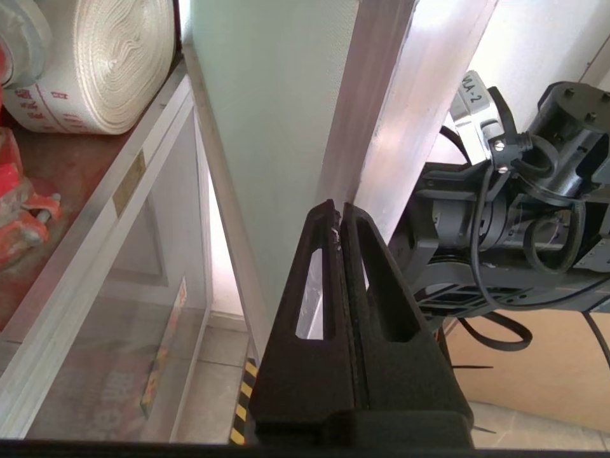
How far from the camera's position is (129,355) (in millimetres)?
609

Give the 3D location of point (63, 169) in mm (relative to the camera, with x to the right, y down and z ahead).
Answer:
(-280, -69, 474)

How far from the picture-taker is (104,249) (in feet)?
1.556

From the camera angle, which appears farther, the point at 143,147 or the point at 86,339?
the point at 143,147

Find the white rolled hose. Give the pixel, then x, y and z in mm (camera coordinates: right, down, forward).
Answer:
[103, 63], at (-221, -181, 450)

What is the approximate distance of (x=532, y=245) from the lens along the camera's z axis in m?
0.303

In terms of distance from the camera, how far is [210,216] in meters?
0.946

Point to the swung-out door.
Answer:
[275,127]

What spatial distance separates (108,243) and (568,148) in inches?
18.10

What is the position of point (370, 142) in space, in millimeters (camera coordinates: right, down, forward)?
(20, -27, 130)

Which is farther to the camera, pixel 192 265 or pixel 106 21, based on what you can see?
pixel 192 265

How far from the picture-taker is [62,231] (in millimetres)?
427

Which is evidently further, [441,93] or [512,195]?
[512,195]

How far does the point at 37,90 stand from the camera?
42.6 cm

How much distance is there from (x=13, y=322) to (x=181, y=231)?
431mm

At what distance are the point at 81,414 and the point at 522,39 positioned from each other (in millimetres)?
853

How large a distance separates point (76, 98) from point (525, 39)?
2.265 ft

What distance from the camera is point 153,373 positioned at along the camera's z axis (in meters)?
0.743

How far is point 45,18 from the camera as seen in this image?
1.305 ft
